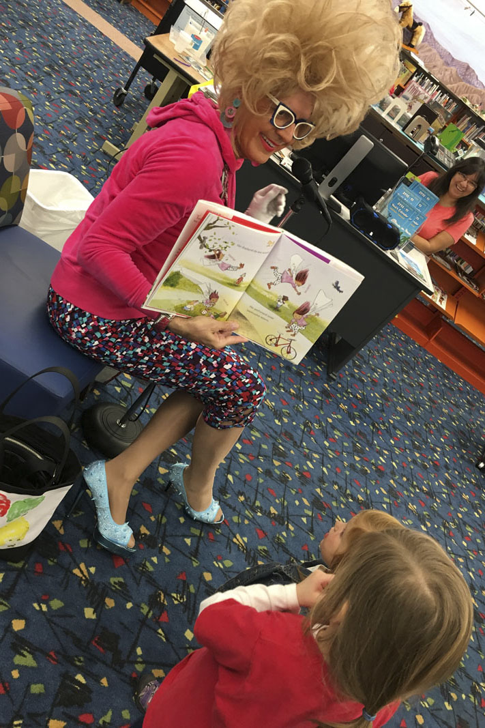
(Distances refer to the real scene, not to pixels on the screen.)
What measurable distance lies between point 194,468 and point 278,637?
880 millimetres

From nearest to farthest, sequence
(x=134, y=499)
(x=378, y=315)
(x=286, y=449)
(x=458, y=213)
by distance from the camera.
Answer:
(x=134, y=499), (x=286, y=449), (x=378, y=315), (x=458, y=213)

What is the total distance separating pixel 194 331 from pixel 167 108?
21.5 inches

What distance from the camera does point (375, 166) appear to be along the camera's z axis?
3068 millimetres

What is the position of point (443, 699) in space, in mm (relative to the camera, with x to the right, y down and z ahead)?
(785, 1309, 2012)

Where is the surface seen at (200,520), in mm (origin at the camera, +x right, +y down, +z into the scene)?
(-150, 565, 1857)

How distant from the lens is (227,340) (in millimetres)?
1381

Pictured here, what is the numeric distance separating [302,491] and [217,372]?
3.83 feet

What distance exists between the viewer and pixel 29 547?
4.41 ft

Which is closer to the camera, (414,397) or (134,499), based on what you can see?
(134,499)

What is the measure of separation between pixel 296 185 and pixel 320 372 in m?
1.18

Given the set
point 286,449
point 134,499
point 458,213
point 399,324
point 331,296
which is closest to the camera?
point 331,296

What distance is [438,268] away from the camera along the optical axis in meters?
5.20

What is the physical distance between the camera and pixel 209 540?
1.85 meters

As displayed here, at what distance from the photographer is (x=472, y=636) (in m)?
2.38

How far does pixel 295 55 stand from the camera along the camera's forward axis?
1137 millimetres

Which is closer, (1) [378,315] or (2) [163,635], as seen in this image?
(2) [163,635]

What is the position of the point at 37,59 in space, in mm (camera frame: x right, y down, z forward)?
(-1559, -2317, 3928)

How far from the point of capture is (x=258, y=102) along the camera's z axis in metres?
1.20

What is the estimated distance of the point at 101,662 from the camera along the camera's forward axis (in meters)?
1.34

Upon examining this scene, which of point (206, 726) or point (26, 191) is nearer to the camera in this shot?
point (206, 726)

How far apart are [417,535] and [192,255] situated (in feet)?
2.47

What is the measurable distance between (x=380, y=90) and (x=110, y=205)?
0.71m
